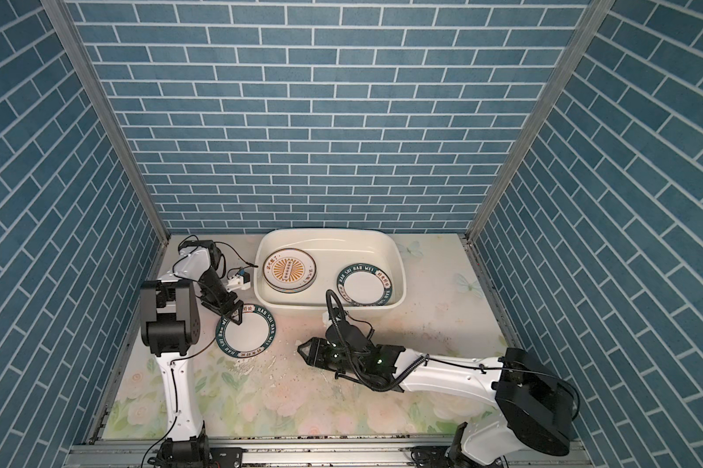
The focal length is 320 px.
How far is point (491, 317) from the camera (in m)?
1.02
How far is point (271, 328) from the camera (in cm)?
97.1
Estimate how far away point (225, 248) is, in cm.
92.5
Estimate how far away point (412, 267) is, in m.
1.16
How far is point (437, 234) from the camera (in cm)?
127.0
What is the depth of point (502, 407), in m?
0.44
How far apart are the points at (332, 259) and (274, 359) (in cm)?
41.4
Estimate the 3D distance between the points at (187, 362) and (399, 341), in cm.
61.6
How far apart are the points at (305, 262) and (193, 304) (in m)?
0.56
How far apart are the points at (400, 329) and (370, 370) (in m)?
0.40
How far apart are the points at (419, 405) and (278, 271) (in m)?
0.57
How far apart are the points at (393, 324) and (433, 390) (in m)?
0.44
